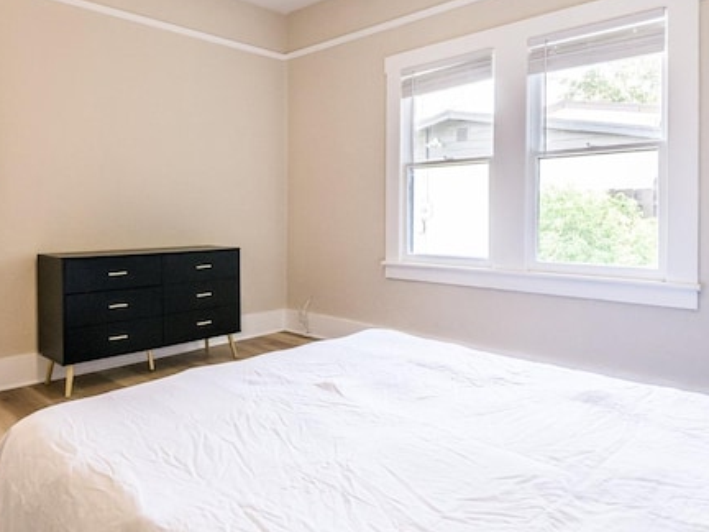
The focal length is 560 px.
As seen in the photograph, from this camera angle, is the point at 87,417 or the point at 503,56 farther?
the point at 503,56

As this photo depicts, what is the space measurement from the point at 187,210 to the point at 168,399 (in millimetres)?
2857

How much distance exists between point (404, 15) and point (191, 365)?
2.79 meters

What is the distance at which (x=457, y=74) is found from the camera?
12.3ft

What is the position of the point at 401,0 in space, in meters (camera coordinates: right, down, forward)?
(0.30, -1.80, 3.96)

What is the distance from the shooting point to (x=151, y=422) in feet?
4.08

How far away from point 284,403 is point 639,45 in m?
2.73

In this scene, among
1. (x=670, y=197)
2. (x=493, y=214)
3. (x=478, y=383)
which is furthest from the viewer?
(x=493, y=214)

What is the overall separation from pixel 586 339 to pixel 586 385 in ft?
5.71

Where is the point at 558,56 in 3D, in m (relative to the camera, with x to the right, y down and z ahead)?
(1.12, -1.16, 3.32)

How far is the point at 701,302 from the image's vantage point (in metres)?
2.92

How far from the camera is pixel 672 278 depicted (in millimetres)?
2988

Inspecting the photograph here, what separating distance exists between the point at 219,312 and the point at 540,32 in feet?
8.51

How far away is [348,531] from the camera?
0.86 meters

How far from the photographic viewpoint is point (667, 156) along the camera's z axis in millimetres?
2999

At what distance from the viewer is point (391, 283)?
163 inches

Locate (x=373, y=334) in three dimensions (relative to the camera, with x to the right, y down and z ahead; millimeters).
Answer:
(70, 273, 2259)

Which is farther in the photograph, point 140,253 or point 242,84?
point 242,84

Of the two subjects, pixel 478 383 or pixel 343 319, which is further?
pixel 343 319

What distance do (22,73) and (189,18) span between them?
1.31 m

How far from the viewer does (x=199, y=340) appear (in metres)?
3.92

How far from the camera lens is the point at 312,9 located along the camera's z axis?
4.51m

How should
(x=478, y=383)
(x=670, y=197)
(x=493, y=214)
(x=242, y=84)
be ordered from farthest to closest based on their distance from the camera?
(x=242, y=84)
(x=493, y=214)
(x=670, y=197)
(x=478, y=383)
